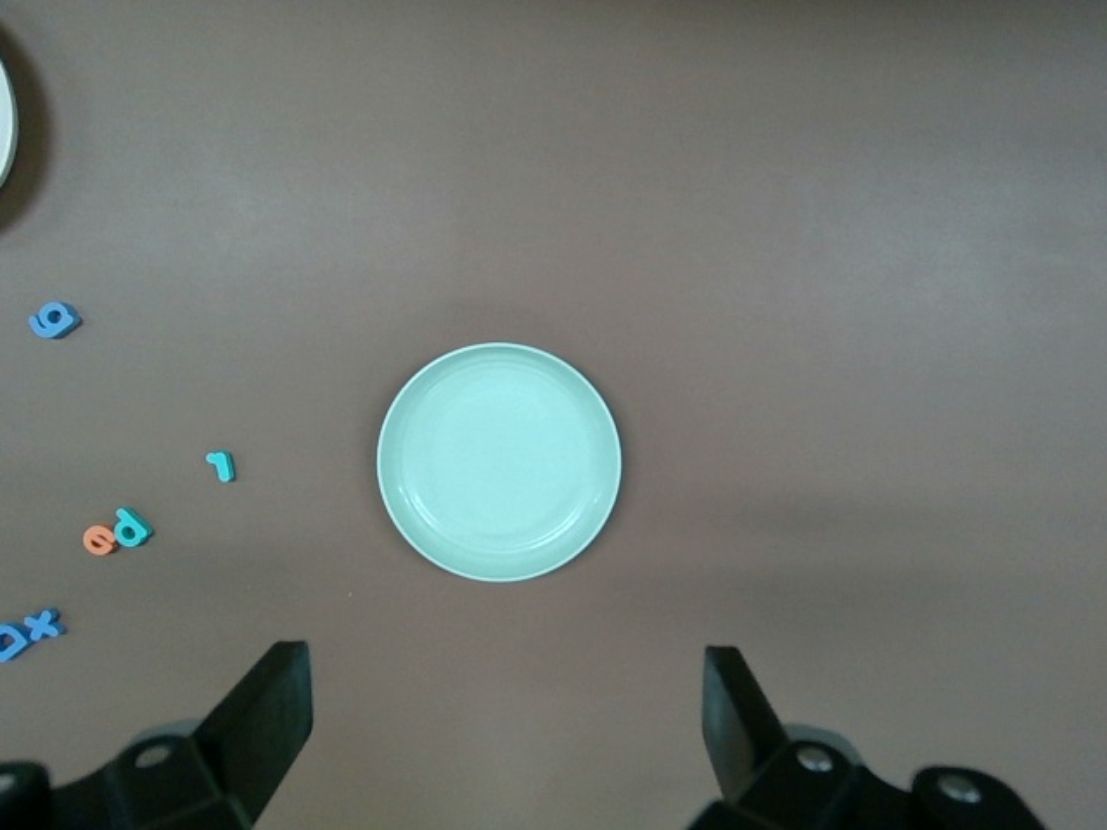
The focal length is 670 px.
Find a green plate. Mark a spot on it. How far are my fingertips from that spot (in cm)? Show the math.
Where the fingertips would meet: at (513, 661), depth ~ 16.4 cm
Green plate: at (497, 450), depth ~ 56.4 cm
Ahead = object depth - fingertip depth = 56.4 - 16.4 = 40.0 cm
Right of the fingertips ~ -4.0 cm
Down from the fingertips ~ -3.2 cm
Total distance = sqrt(ahead**2 + right**2 + down**2) = sqrt(40.0**2 + (-4.0)**2 + (-3.2)**2) = 40.3 cm
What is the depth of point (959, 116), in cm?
54.2
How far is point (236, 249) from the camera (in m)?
0.544
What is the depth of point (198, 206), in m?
0.539
